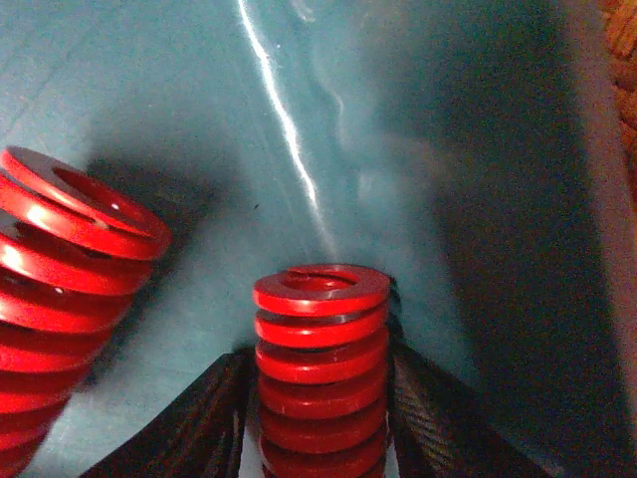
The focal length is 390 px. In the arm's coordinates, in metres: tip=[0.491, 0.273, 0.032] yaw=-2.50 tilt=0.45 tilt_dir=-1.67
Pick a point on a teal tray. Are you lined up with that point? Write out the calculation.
Teal tray: at (300, 119)
Spot straight below the gripper: (318, 370)
Offset right in the image ≈ -0.004 m
Offset up in the image ≈ 0.060 m
Image right, in the arm's axes = (cos(yaw), sin(yaw)) = (cos(-2.50), sin(-2.50)) = (-0.801, -0.598)
Image up, in the arm's axes = (-sin(yaw), cos(yaw)) = (0.598, -0.801)
Move = offset right × image right + offset up × image up = -0.004 × (-0.801, -0.598) + 0.060 × (0.598, -0.801) = (0.039, -0.046) m
Goal = tip + move = (0.491, 0.273) + (0.039, -0.046) = (0.530, 0.227) m
Distance to move = √(0.039² + (-0.046)²) = 0.060 m
Lined up (within 0.02 m)? 0.060 ≥ 0.02, so no
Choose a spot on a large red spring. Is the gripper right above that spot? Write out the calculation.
Large red spring: at (320, 367)
Spot straight below the gripper: (318, 370)
Offset right in the image ≈ -0.006 m
Offset up in the image ≈ 0.012 m
Image right, in the arm's axes = (cos(yaw), sin(yaw)) = (cos(-2.50), sin(-2.50)) = (-0.801, -0.598)
Image up, in the arm's axes = (-sin(yaw), cos(yaw)) = (0.598, -0.801)
Move = offset right × image right + offset up × image up = -0.006 × (-0.801, -0.598) + 0.012 × (0.598, -0.801) = (0.012, -0.006) m
Goal = tip + move = (0.491, 0.273) + (0.012, -0.006) = (0.503, 0.267) m
Distance to move = √(0.012² + (-0.006)²) = 0.013 m
Lined up (within 0.02 m)? 0.013 < 0.02, so yes
